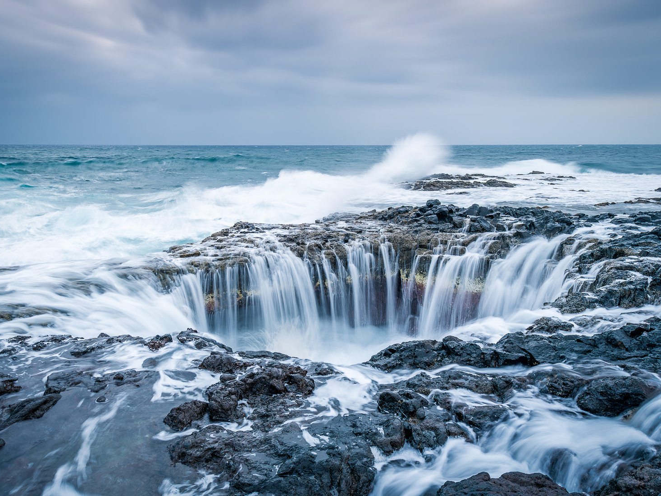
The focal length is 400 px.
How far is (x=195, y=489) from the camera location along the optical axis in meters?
3.08

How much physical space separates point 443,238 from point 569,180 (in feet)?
78.6

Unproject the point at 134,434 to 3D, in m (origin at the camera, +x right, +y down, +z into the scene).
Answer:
(-1.83, 1.74, 3.67)

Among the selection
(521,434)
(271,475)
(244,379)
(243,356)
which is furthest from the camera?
(243,356)

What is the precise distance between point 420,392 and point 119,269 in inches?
249

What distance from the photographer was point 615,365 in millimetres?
4421

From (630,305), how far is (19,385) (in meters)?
8.09

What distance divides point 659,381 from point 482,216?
7.56m

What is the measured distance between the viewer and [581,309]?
242 inches

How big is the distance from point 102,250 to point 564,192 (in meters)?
21.0

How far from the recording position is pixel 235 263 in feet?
27.5

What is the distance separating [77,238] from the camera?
14386 millimetres

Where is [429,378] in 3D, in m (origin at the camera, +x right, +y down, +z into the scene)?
(1.15, 1.51, 4.62)

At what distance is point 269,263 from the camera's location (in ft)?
28.4

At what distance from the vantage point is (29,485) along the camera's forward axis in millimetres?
3124

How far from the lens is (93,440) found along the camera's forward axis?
3600mm

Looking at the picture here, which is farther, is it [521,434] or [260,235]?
[260,235]

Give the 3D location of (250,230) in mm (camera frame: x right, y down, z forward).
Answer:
(-2211, -476, 10878)

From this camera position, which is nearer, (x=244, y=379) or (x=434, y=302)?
(x=244, y=379)

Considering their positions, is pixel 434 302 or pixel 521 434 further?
pixel 434 302

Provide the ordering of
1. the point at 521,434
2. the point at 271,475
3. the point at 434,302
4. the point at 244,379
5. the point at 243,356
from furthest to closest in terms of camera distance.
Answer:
the point at 434,302
the point at 243,356
the point at 244,379
the point at 521,434
the point at 271,475

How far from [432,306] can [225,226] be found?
10.2 metres

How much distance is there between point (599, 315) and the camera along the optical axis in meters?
5.81
